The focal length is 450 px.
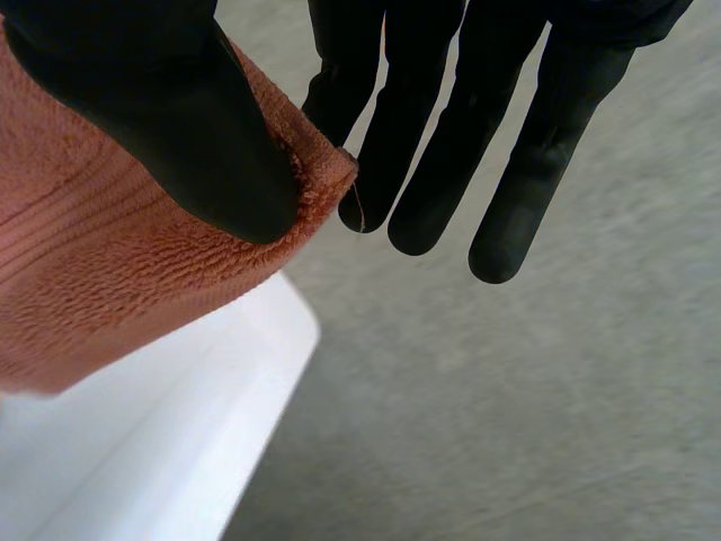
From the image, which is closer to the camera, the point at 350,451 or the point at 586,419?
the point at 586,419

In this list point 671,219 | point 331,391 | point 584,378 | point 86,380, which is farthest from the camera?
point 331,391

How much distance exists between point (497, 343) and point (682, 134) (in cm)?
40.2

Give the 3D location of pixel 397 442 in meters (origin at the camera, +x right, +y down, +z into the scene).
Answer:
(0.079, 0.342, 0.863)

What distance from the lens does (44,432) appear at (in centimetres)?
34.0

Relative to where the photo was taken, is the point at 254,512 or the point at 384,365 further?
the point at 254,512

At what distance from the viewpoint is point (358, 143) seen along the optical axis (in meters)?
0.687

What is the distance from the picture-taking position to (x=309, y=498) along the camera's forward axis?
0.964 meters

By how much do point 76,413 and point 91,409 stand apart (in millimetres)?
13

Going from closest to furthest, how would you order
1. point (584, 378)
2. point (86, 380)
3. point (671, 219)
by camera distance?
point (86, 380) → point (671, 219) → point (584, 378)

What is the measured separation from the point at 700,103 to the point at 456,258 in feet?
1.257

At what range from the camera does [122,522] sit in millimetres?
343

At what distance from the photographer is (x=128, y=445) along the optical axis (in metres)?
0.384

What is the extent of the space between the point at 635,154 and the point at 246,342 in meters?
0.600

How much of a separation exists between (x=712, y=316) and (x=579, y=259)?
0.206 metres

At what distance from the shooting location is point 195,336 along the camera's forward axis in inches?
20.50

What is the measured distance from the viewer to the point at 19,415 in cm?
33.4

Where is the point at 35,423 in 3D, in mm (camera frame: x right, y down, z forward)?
(-248, 121, 339)

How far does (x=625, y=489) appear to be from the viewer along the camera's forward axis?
0.784 meters

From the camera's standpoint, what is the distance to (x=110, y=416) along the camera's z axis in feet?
1.271

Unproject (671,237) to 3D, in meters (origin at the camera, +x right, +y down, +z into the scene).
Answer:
(0.457, -0.043, 0.637)

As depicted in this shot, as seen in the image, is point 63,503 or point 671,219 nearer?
point 63,503

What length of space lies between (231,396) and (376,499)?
22.26 inches
